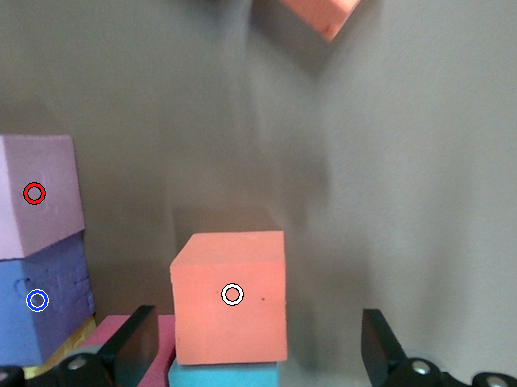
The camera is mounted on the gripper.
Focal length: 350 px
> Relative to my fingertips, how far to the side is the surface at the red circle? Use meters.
0.126 meters to the left
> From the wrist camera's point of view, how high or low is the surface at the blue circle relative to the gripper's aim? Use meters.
0.002 meters up
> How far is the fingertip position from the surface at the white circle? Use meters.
0.025 meters
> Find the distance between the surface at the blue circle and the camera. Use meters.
0.190 meters
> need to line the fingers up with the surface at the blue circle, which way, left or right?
left
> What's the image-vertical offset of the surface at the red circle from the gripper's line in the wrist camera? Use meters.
0.061 meters up
